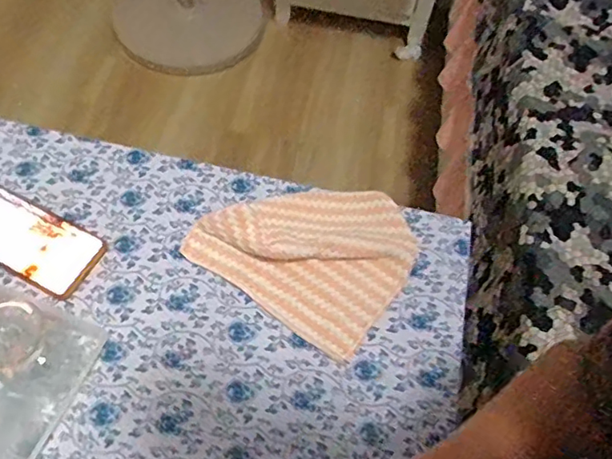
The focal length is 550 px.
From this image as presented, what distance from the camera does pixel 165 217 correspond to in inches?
24.74

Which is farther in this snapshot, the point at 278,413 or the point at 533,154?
the point at 533,154

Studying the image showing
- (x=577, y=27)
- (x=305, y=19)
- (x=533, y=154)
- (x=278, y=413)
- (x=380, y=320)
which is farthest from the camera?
(x=305, y=19)

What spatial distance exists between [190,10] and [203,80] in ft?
0.774

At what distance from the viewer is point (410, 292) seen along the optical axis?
606 millimetres

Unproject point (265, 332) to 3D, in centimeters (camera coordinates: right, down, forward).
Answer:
(-4.2, 10.6, 56.9)

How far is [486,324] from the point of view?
0.760m

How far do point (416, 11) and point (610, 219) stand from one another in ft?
3.110

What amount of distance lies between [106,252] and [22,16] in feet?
4.016

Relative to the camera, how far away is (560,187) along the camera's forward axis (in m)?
0.785

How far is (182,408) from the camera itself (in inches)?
20.61

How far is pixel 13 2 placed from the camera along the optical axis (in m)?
1.497

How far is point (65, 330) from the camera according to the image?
0.543 m

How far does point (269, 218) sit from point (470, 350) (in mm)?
364

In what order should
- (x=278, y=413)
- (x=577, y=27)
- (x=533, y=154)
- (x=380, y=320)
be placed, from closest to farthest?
1. (x=278, y=413)
2. (x=380, y=320)
3. (x=533, y=154)
4. (x=577, y=27)

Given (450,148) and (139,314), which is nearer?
(139,314)

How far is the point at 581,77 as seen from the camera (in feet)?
3.006

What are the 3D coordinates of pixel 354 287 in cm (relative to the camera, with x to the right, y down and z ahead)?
(5.3, 6.4, 59.9)

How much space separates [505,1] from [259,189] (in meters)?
0.771

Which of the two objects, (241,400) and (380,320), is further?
(380,320)

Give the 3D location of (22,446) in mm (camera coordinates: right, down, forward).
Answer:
(-259, 198, 495)

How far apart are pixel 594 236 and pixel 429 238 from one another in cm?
26.5

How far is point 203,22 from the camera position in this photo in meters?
1.628
